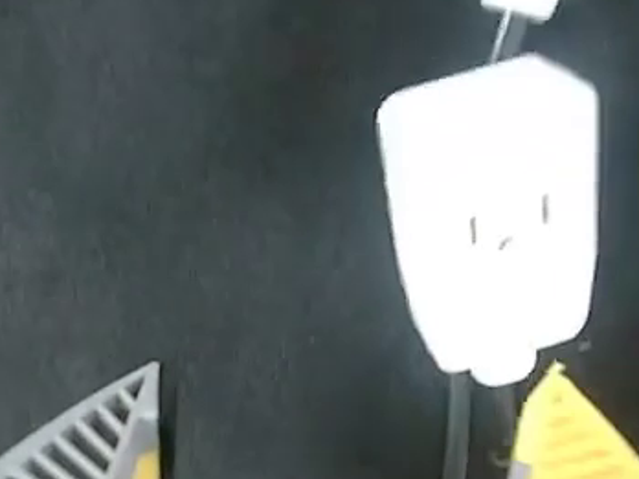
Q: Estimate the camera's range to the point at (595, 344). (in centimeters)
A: 17.7
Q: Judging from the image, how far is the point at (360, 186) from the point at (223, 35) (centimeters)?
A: 3.9
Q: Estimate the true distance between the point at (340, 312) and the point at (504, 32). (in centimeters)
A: 6.0
